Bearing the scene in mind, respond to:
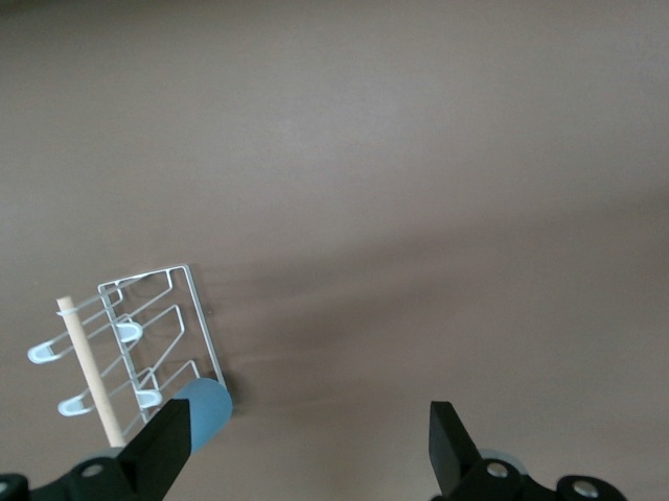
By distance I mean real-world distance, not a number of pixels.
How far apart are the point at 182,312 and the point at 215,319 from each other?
5.0 cm

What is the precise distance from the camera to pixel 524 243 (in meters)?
0.57

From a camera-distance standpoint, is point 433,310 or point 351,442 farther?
point 351,442

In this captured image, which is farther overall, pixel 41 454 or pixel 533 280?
pixel 41 454

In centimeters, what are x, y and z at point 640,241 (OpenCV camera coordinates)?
(42.8, -1.9, 56.7)

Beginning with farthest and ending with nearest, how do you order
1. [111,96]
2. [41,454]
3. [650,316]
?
1. [41,454]
2. [650,316]
3. [111,96]

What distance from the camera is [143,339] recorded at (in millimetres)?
600

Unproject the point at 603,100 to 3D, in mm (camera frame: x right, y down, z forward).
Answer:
(353, -205, 533)

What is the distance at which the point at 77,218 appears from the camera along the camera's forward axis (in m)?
0.57

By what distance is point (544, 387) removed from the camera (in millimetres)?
610

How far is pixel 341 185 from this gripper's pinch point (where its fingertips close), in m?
0.42

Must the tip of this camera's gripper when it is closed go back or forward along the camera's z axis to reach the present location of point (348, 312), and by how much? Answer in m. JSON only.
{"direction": "forward", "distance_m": 0.426}

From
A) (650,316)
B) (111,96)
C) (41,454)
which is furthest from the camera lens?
(41,454)

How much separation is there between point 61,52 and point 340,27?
0.37m

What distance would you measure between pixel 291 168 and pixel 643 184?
485mm

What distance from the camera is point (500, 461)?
0.11 meters

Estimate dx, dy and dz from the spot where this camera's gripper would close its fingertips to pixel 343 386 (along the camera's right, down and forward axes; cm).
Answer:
(1.9, 13.7, 44.7)

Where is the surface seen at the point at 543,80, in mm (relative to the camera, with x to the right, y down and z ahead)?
(271, -230, 530)

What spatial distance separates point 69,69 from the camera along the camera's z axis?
0.53 metres

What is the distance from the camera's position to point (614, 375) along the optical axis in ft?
1.99

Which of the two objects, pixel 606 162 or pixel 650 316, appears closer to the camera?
pixel 606 162

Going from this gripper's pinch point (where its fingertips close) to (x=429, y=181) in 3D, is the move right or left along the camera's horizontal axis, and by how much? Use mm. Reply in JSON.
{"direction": "right", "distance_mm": 135}

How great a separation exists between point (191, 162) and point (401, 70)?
30.7 cm

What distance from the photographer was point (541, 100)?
0.53 metres

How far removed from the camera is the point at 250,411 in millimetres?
620

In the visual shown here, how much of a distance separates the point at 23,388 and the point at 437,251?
0.66 metres

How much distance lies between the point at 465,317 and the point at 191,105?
483 mm
